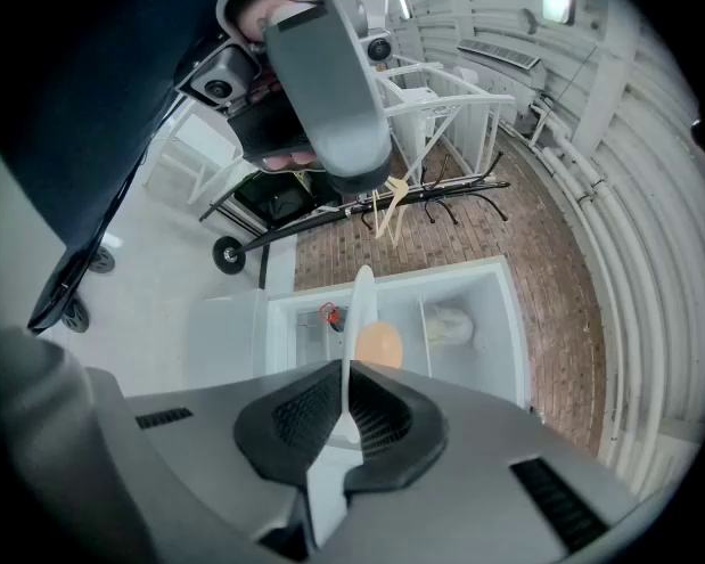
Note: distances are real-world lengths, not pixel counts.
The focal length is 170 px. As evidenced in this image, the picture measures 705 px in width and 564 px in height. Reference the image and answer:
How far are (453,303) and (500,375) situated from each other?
37.7cm

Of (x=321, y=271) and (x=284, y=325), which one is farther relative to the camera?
(x=321, y=271)

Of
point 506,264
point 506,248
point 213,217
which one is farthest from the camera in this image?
point 213,217

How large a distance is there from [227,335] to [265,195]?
874 millimetres

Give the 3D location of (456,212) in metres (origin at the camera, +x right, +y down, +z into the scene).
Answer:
(0.718, -0.479, 1.037)

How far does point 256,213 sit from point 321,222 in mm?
581

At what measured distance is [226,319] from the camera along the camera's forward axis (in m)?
0.65

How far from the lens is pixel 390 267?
1.13 metres

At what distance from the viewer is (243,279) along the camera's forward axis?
1324 mm

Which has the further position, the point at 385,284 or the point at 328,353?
the point at 328,353

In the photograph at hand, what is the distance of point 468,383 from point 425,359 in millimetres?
232

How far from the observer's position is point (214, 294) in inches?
41.90

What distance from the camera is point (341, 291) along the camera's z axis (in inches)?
21.99

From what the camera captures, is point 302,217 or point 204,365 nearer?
point 204,365

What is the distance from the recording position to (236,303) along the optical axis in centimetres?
64.7

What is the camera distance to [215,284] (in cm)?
108.3

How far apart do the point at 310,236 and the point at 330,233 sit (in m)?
0.21

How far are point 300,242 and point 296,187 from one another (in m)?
0.60

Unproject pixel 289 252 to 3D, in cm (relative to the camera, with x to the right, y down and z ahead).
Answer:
(-57.1, -26.9, 150.3)

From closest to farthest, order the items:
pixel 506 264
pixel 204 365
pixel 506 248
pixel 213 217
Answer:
pixel 506 264 → pixel 204 365 → pixel 506 248 → pixel 213 217

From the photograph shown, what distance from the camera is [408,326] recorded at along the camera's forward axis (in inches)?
33.74

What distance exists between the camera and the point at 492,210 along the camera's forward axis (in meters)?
0.94

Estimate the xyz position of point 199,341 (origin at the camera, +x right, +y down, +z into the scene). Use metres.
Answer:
(-0.777, 0.306, 0.685)
